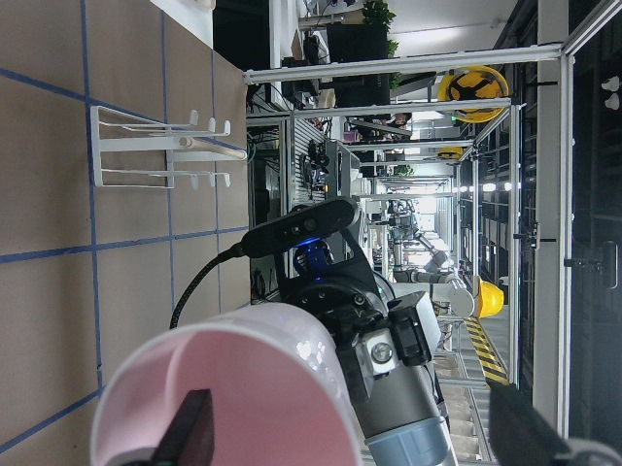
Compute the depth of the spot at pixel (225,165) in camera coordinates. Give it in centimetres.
124.2 cm
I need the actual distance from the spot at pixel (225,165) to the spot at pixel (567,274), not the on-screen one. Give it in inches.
46.7 in
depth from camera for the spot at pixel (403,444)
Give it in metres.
0.365 m
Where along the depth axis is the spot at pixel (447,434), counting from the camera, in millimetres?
401 mm
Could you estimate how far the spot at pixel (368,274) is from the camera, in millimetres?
310 mm
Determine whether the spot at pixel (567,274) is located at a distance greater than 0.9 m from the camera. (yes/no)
yes
